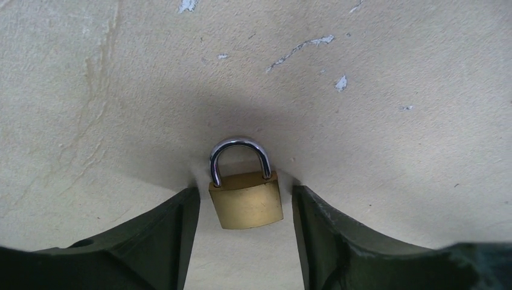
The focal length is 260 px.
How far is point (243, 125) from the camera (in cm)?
12.6
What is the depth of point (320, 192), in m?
0.15
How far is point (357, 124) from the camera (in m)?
0.13
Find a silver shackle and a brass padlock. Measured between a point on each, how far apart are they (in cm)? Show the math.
Silver shackle: pixel (237, 141), depth ≈ 13.0 cm
Brass padlock: pixel (246, 196), depth ≈ 13.5 cm
Gap in the image plane ≈ 2.9 cm
Depth gap = 13.5 - 13.0 = 0.5 cm
Total distance = √(gap in the image plane² + depth gap²) = √(2.9² + 0.5²) = 2.9 cm
